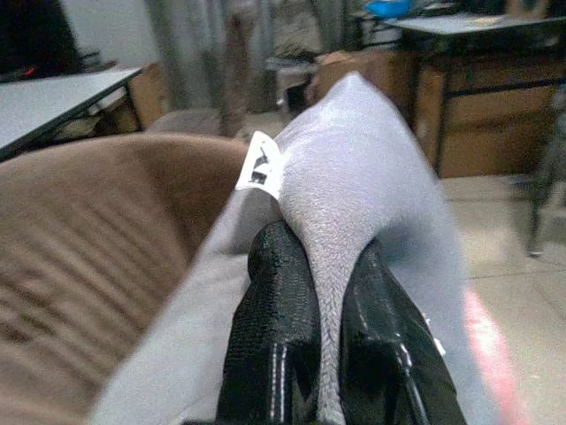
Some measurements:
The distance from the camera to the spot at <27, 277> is 469 mm.
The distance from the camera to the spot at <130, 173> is 651 mm.
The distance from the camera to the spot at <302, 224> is 76 mm.
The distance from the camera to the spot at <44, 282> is 482 mm.
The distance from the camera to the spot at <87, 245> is 552 mm.
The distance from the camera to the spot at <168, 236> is 673 mm.
